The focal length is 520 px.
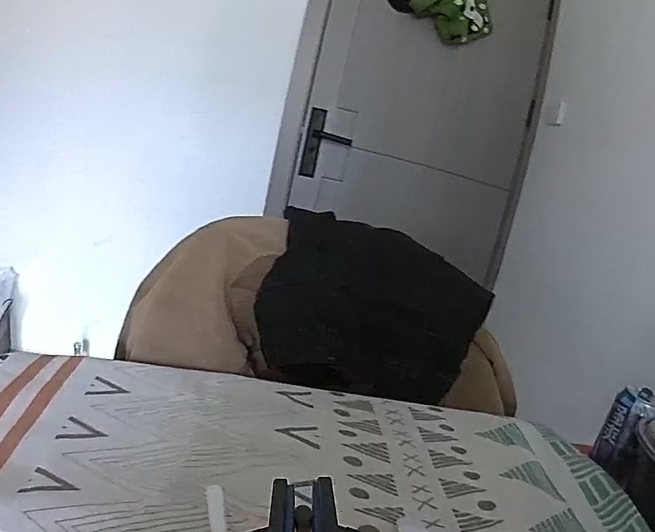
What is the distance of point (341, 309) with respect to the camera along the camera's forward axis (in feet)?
2.043

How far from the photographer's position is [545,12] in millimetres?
1653

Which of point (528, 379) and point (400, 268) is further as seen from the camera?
point (528, 379)

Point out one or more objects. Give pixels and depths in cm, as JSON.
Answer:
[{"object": "tan beanbag chair", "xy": [215, 281], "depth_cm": 62.0}]

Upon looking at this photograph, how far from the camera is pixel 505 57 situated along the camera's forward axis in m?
1.684

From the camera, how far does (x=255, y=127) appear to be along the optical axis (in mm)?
1649

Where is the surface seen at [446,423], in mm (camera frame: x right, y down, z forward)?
(138, 176, 558)

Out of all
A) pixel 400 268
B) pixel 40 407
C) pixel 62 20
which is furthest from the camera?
pixel 62 20

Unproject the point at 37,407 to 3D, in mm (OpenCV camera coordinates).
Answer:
(-266, 121, 403)

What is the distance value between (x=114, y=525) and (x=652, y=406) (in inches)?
21.88

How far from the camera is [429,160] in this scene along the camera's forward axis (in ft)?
5.753

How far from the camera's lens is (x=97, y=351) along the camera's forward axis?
1759mm

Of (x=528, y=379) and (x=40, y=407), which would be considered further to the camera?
(x=528, y=379)

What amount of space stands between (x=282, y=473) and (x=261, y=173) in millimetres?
1394

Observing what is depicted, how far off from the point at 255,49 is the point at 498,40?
84.6 cm

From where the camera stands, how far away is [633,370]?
3.552 ft

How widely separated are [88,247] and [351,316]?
1357mm

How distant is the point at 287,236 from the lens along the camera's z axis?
68.3 cm
